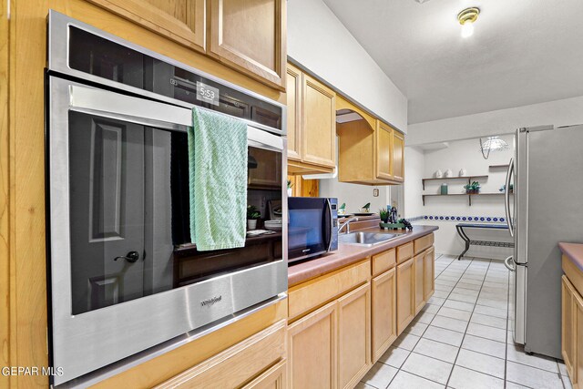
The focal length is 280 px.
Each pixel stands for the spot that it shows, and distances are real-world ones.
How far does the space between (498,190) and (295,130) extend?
18.3 feet

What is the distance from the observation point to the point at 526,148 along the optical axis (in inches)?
84.0

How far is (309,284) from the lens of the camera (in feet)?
4.15

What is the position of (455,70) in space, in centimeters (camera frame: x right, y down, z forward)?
(165, -124, 276)

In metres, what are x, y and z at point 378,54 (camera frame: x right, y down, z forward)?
(0.78, -1.26, 2.47)

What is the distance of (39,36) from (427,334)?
2.99 metres

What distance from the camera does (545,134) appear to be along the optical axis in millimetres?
2074

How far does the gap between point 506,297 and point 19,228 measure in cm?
442

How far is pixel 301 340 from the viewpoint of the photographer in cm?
122

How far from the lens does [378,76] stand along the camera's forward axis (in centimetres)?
270

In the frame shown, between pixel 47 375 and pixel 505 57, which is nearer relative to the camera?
pixel 47 375

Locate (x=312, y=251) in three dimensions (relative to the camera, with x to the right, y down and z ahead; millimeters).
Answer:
(115, 307, 1473)

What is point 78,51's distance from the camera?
561 millimetres

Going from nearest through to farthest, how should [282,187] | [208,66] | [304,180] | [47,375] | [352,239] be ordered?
1. [47,375]
2. [208,66]
3. [282,187]
4. [352,239]
5. [304,180]

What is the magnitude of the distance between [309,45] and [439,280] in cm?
392

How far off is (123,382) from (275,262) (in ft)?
1.76

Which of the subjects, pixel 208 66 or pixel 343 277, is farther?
pixel 343 277

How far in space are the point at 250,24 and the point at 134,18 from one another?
44 cm

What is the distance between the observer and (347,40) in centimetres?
213

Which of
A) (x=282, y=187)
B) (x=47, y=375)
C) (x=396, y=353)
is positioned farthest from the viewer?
(x=396, y=353)

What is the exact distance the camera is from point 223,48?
33.9 inches

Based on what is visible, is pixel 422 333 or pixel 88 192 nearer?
pixel 88 192

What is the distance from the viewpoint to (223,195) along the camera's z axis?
2.58 feet
